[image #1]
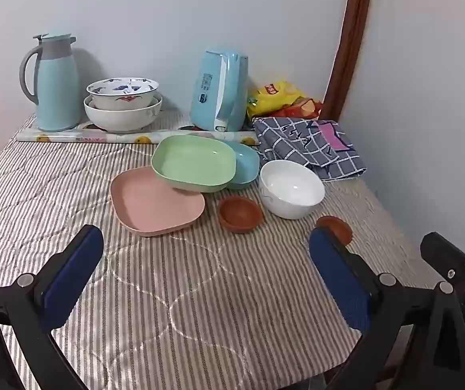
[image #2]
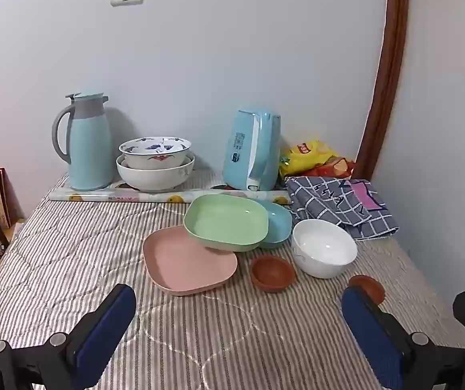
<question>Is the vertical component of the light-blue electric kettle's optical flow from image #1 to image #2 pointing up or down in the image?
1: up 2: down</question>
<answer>2</answer>
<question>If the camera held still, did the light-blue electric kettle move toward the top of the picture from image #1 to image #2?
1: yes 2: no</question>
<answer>2</answer>
